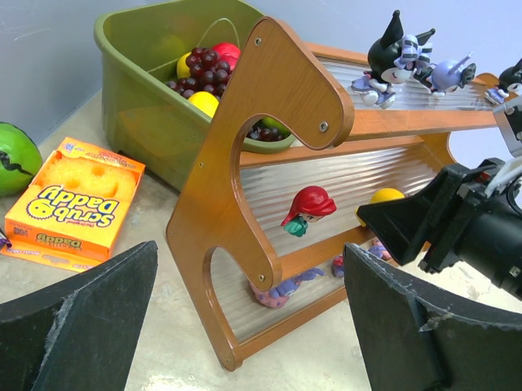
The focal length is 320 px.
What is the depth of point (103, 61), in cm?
36.3
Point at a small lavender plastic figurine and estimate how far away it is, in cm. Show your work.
Location: (444, 76)
Opposite edges: (441, 62), (454, 91)
Size in pixels = sqrt((454 - 441)^2 + (91 - 62)^2) = 32 px
Real size: about 3.3 cm
Depth = focal length * real size / size in pixels = 320 * 3.3 / 32 = 33.0 cm
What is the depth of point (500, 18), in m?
0.58
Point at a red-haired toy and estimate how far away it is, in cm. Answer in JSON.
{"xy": [312, 204], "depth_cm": 28.4}
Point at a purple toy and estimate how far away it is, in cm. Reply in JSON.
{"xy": [276, 297], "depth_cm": 39.7}
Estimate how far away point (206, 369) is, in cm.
35.0
